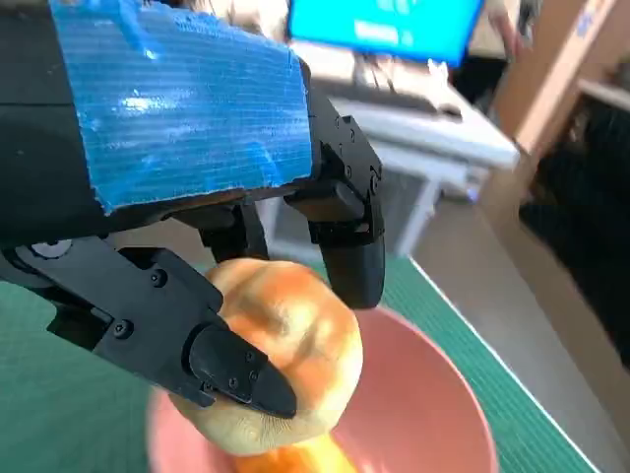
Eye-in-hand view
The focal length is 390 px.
Can you measure the spot at (473, 142) to the bowl near (434, 414)? -> 37.6in.
So how far is the spot at (380, 145) from the spot at (497, 262)? -> 55.5in.
For the spot at (497, 262) and the bowl near (434, 414), how much farther from the camera is the first? -> 73.4in.
Guess how far the spot at (571, 383) is from the lens. -> 57.9in.
Which object, the spot at (587, 360) or the spot at (473, 142), has more distance to the camera? -> The spot at (587, 360).
Along the viewing direction, how far away is the spot at (380, 145)? -> 42.0in.
Distance from the spot at (391, 434) to the spot at (571, 383)? -> 61.5in.
Depth of the spot at (30, 309) from the viewer? -> 13.4in.
